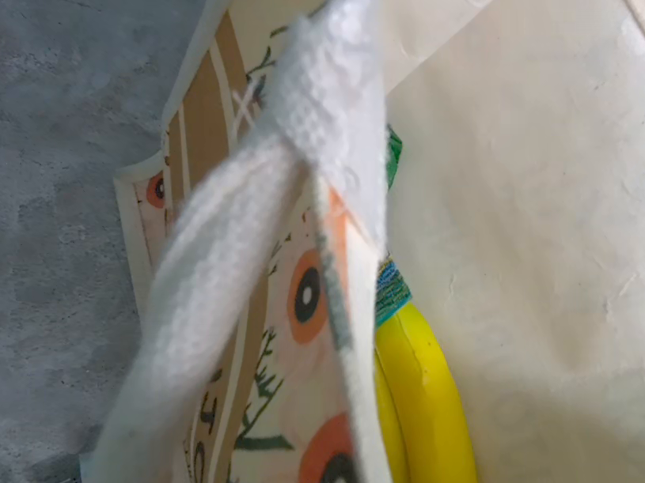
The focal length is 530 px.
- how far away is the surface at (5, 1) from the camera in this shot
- 15.1 inches
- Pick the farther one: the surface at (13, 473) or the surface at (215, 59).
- the surface at (13, 473)
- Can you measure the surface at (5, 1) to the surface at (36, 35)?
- 1.1 inches
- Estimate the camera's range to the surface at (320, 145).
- 3.2 inches
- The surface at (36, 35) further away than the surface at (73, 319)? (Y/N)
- Y
